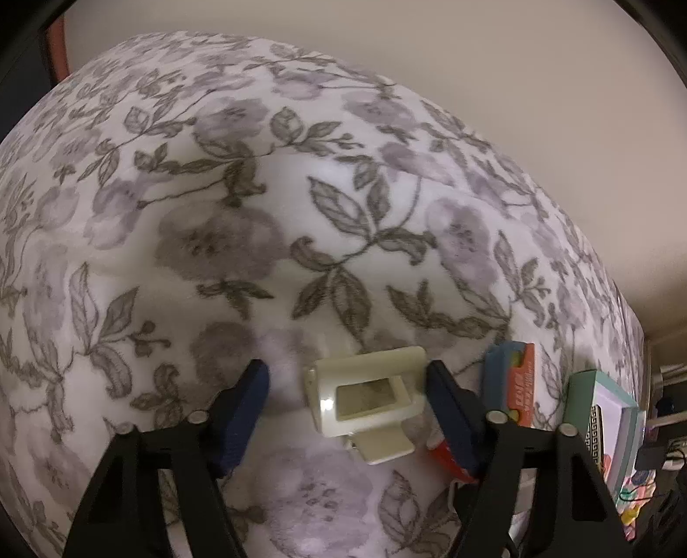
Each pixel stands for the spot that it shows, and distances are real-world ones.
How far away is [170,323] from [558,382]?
283mm

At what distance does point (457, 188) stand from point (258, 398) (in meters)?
0.208

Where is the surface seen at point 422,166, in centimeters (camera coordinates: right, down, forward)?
(6.5, -9.3, 20.0)

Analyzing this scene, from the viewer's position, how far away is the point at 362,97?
0.728 feet

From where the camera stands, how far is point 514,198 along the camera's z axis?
226 millimetres

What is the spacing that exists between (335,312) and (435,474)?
112 mm

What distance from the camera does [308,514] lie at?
0.094 meters

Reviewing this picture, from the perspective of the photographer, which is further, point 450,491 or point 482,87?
point 482,87

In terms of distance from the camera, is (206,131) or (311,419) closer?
(311,419)

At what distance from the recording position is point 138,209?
128 millimetres

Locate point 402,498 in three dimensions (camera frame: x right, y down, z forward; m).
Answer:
(0.032, 0.118, 0.107)

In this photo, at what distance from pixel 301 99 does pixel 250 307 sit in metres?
0.190

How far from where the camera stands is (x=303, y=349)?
0.415ft

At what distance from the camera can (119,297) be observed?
108mm

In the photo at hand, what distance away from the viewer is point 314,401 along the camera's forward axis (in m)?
0.102

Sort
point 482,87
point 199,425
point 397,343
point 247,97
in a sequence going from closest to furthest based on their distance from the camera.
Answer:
1. point 199,425
2. point 397,343
3. point 247,97
4. point 482,87

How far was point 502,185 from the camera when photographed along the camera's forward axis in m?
0.228

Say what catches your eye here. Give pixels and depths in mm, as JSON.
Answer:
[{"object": "floral fleece blanket", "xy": [302, 191], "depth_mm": 161}]
